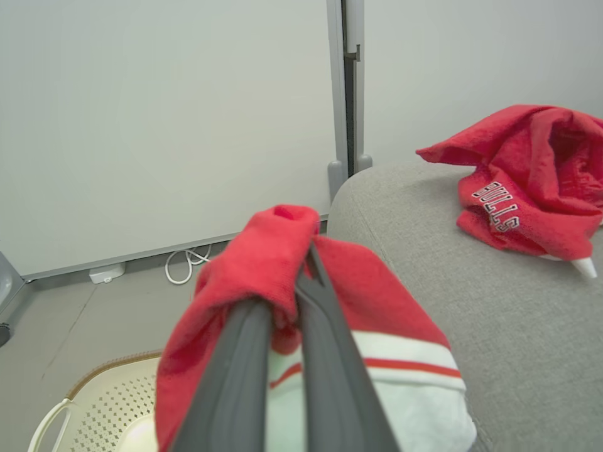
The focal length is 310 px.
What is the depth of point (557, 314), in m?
0.223
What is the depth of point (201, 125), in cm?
70.2
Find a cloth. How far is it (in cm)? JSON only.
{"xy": [558, 161], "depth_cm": 27.1}
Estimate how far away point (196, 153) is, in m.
0.735
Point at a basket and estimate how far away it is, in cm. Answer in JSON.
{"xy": [108, 424], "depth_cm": 50.0}
